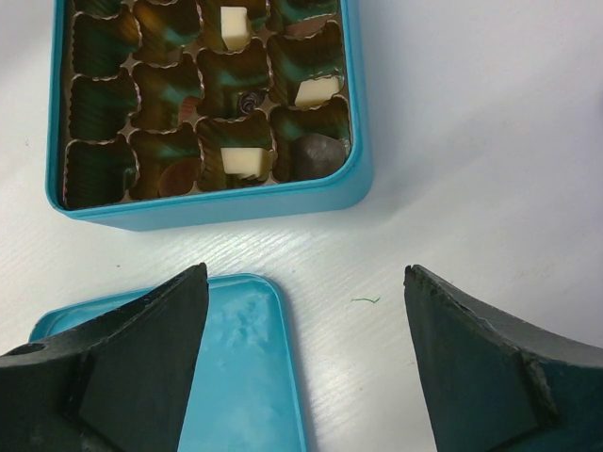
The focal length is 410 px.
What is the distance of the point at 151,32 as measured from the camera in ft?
0.854

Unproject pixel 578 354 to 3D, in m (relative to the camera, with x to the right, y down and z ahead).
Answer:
(0.048, 0.022, 0.069)

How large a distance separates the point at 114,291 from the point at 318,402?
0.517 ft

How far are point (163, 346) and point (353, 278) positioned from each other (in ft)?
0.501

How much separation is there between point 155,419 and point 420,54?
24.2 centimetres

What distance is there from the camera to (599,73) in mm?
222

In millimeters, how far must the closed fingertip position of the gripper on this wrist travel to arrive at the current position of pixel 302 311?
102

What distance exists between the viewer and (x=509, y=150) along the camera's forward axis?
0.228 metres

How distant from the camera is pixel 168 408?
10.6 cm

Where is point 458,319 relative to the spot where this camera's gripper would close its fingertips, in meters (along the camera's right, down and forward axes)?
(0.036, 0.005, -0.054)

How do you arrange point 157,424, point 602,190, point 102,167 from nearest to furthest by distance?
point 157,424 < point 602,190 < point 102,167

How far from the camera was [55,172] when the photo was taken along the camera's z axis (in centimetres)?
23.9

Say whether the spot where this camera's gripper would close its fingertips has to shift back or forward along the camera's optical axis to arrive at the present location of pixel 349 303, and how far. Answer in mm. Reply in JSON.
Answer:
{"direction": "forward", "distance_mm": 90}

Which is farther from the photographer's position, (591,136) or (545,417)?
(591,136)

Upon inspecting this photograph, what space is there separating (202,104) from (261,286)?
0.114m

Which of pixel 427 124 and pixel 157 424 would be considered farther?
pixel 427 124

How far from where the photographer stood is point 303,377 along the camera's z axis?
239mm

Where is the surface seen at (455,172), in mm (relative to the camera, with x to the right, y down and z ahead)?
(89, -31, 234)

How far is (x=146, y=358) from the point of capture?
0.304ft

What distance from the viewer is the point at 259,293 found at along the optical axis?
25.2 cm

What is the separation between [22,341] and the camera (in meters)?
0.296

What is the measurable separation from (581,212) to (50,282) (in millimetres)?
346

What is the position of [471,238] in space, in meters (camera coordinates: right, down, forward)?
(0.096, 0.007, 0.226)

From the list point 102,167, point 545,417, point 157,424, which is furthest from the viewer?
point 102,167

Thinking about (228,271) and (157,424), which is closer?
(157,424)

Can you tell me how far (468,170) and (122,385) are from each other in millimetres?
211

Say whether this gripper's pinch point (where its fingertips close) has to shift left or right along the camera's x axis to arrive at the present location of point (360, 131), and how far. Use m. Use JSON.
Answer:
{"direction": "right", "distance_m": 0.027}
